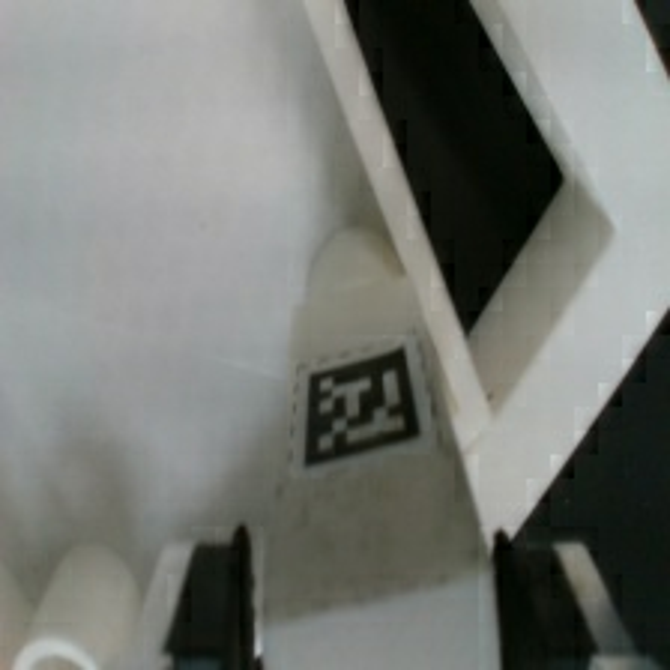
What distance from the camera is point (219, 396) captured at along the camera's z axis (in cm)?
15.6

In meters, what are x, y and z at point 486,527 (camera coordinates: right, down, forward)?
(0.042, 0.032, 0.137)

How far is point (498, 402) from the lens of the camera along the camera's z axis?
130 millimetres

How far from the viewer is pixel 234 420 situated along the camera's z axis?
0.158m

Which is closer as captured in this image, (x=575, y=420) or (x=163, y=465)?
(x=575, y=420)

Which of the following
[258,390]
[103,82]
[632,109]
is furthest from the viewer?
[258,390]

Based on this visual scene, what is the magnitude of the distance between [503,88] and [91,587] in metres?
0.157

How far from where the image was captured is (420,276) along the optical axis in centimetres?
11.6

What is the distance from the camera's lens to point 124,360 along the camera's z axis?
0.153 meters

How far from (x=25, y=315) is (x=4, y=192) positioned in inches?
0.87

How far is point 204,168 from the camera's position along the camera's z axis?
0.139 meters

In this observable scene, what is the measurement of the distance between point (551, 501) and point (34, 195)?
175 mm

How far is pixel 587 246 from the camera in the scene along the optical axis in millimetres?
122

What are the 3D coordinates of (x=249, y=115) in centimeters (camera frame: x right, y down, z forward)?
(-2.6, -3.5, 13.6)

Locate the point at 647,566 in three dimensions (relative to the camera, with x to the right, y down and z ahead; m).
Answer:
(0.112, 0.049, 0.172)

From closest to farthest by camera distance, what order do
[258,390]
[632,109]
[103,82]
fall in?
[632,109]
[103,82]
[258,390]

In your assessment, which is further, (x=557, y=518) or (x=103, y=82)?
(x=557, y=518)

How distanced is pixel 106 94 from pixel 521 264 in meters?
0.123

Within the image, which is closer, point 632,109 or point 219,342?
point 632,109

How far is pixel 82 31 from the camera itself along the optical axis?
0.130 meters

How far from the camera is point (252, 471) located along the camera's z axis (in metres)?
0.162

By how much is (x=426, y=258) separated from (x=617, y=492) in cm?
9.9

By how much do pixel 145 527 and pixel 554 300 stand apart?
0.139 meters
